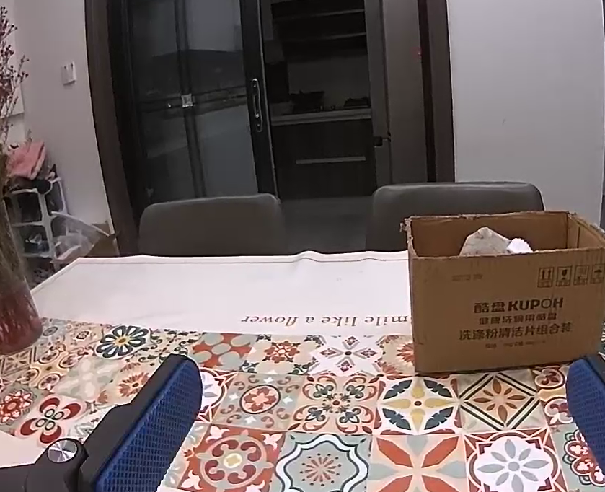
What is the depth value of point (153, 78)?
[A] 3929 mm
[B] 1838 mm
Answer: [B] 1838 mm
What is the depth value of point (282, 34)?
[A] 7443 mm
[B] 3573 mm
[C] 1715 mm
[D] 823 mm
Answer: [B] 3573 mm
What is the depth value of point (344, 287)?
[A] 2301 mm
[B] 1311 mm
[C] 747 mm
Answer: [C] 747 mm
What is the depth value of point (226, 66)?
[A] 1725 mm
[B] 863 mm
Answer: [A] 1725 mm
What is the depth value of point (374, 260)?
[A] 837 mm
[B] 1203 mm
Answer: [A] 837 mm
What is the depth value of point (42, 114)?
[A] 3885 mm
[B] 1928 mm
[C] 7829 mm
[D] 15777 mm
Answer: [B] 1928 mm
